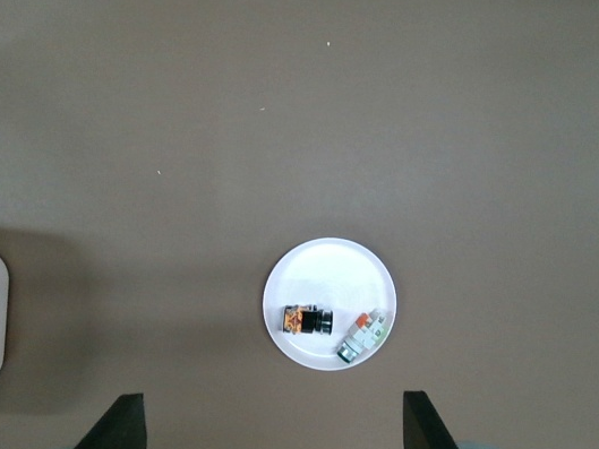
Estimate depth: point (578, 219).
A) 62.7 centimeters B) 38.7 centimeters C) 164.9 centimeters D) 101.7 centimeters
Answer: A
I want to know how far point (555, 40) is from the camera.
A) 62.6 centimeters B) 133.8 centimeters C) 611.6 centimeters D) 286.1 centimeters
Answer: A
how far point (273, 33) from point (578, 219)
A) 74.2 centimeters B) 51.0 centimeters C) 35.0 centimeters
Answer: B
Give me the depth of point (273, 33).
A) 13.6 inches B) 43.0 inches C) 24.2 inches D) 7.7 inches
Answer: C
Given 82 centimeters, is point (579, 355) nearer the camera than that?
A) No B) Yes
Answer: B
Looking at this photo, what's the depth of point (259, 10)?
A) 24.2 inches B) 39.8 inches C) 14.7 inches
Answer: A
